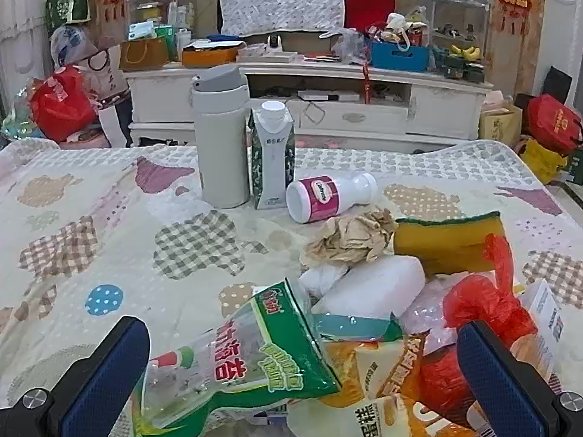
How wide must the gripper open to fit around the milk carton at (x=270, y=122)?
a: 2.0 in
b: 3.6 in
a
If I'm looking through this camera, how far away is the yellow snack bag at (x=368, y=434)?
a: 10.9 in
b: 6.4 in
b
